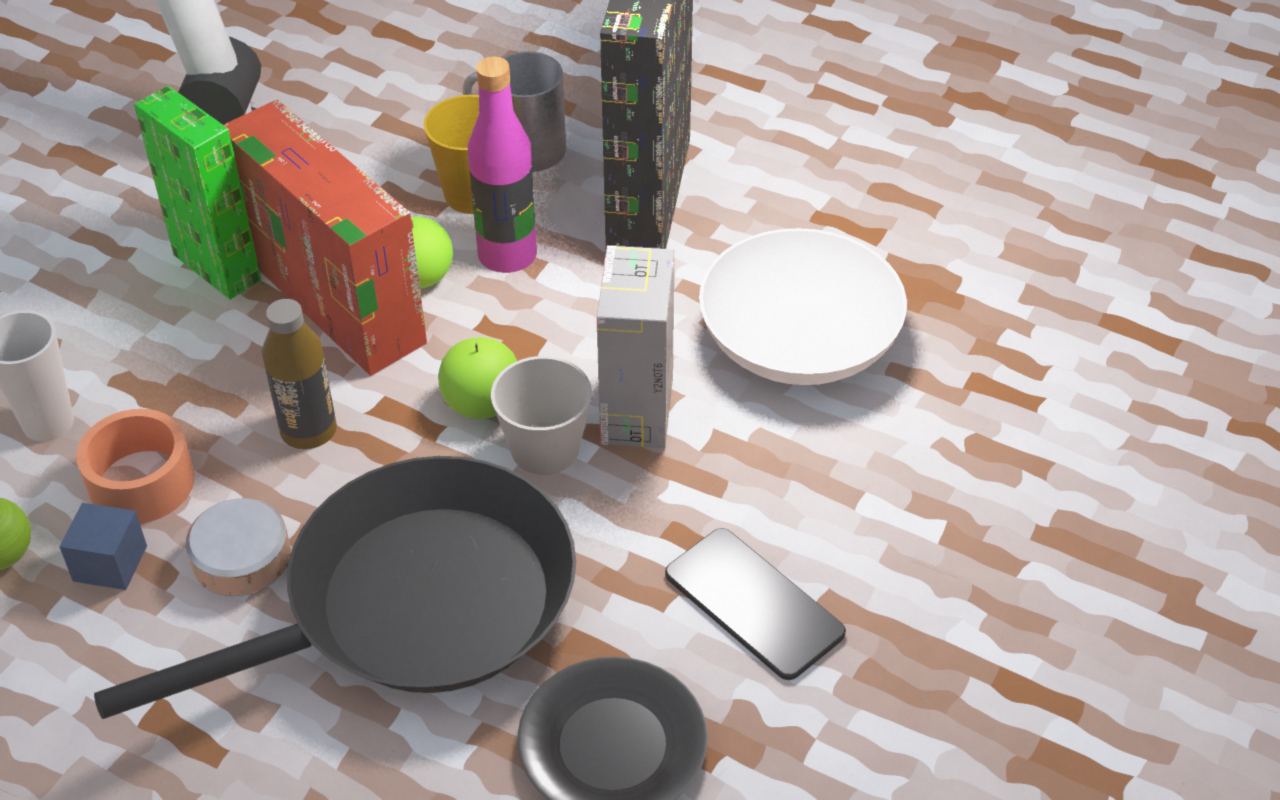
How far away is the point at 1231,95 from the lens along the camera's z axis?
2006 millimetres

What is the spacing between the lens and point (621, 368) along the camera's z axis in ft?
5.219

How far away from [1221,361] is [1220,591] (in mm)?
276

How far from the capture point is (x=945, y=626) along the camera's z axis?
1530 millimetres

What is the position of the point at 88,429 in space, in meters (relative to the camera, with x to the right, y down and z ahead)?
(-0.507, 0.027, 1.683)

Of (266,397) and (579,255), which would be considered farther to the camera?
(579,255)

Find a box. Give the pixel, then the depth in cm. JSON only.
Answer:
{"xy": [635, 346], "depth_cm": 156.9}

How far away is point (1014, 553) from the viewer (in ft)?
5.189

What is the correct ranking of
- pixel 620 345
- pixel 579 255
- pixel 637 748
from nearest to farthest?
1. pixel 637 748
2. pixel 620 345
3. pixel 579 255

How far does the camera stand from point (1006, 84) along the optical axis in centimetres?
202.1

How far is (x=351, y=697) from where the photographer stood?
1486mm

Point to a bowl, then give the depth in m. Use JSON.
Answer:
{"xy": [802, 305], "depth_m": 1.782}

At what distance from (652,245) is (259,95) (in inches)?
20.34

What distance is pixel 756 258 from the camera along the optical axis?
1.783 metres

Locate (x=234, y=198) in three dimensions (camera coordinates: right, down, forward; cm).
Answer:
(-38.3, -19.0, 172.6)

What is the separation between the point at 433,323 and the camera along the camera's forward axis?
1774mm

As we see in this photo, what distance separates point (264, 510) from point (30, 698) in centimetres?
24.3

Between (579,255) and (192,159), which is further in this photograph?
(579,255)

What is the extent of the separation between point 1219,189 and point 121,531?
114.8cm
